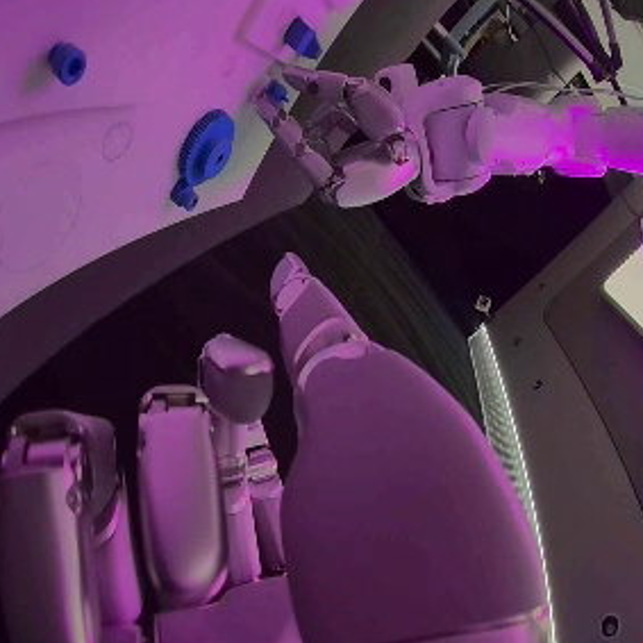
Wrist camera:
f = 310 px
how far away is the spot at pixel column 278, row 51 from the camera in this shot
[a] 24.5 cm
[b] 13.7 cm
[a]

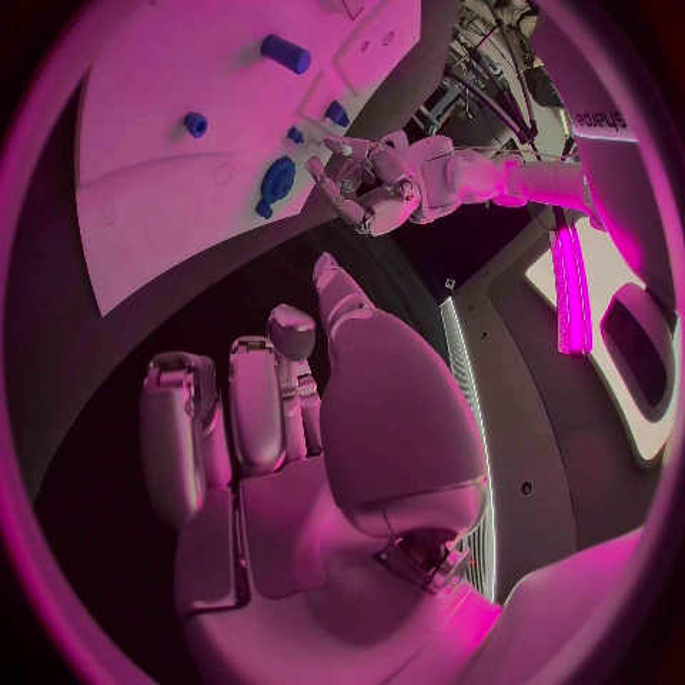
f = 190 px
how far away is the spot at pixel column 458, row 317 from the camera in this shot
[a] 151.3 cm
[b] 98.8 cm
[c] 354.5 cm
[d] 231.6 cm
[d]

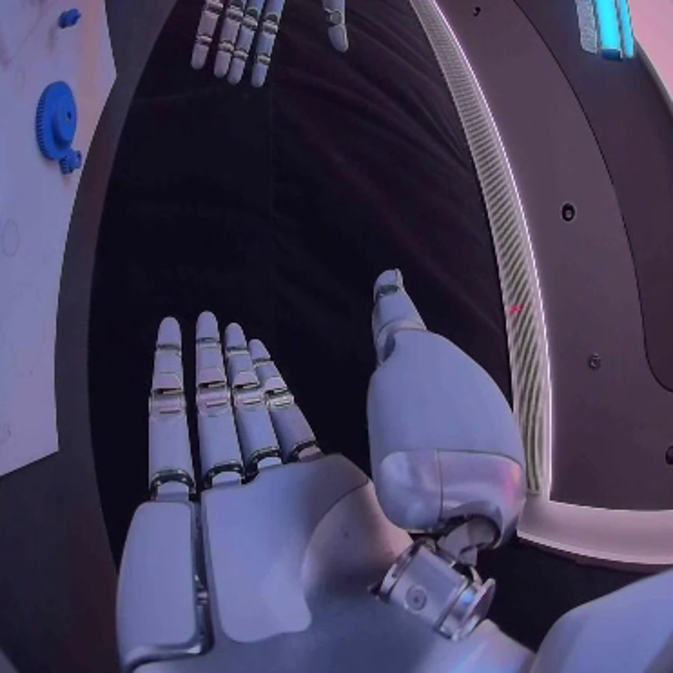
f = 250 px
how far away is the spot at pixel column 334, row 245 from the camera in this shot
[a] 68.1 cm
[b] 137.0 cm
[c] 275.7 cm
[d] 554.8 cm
[a]

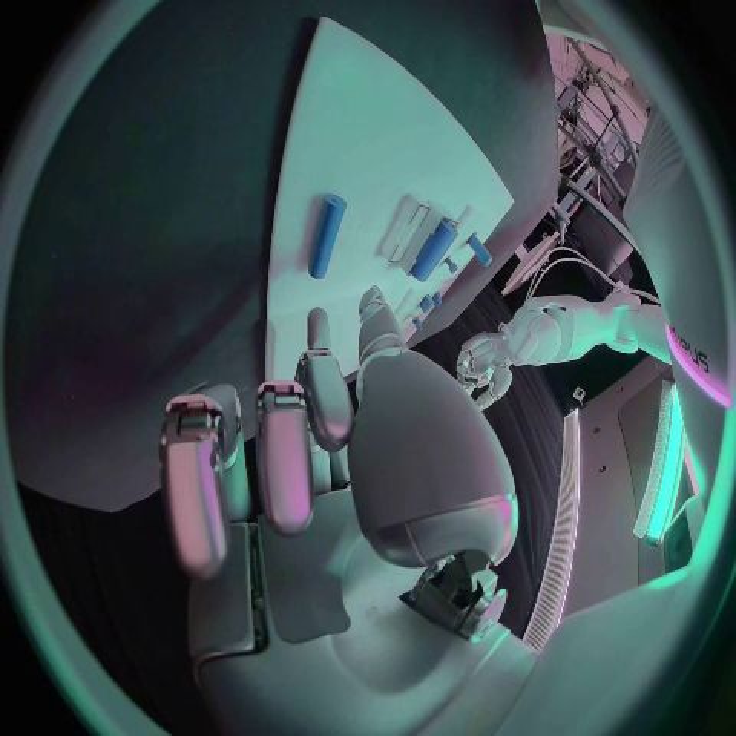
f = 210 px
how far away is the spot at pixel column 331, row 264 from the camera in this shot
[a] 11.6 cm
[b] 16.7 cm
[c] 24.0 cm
[b]

